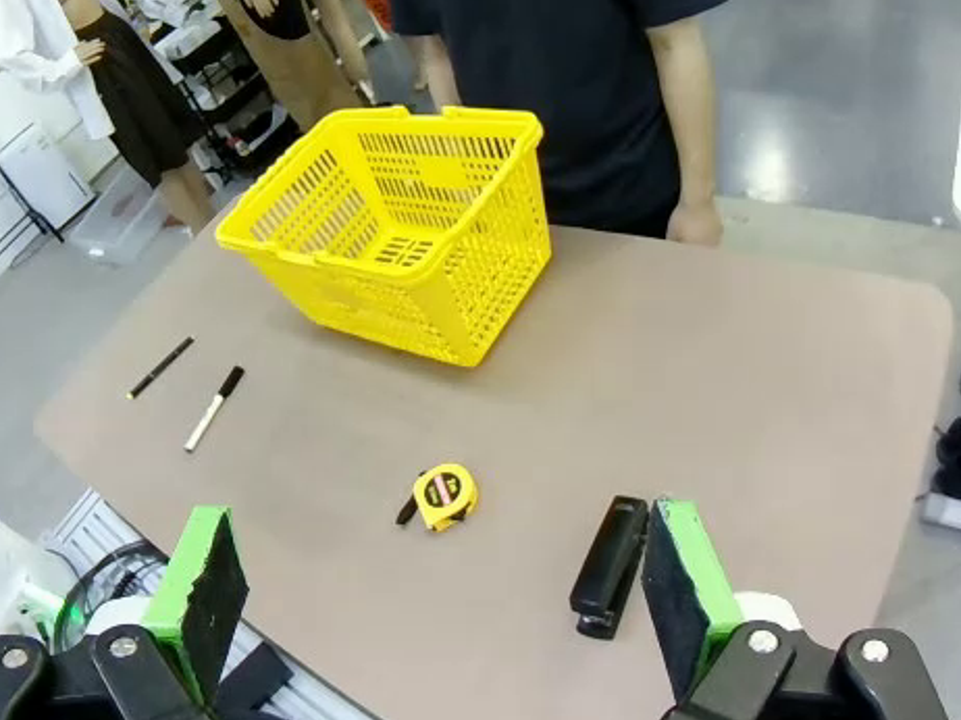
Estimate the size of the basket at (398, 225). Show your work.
True span ≈ 39.4 cm
Opposite edges: (217, 237), (548, 237)
Span in the image = 548 − 217 = 331 px
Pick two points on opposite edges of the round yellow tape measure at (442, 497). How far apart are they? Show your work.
True span ≈ 6.7 cm
Opposite edges: (428, 525), (461, 464)
Span in the image = √((461 − 428)² + (525 − 464)²) = 69 px
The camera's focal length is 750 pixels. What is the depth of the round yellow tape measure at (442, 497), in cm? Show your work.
Distance from the camera = focal length × true span ÷ span in the image = 750 × 6.7 ÷ 69 = 72.8 cm
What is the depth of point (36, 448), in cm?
262.7
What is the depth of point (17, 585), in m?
0.918
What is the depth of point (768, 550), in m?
0.553
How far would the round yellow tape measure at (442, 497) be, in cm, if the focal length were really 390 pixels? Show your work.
Distance from the camera = focal length × true span ÷ span in the image = 390 × 6.7 ÷ 69 = 37.9 cm
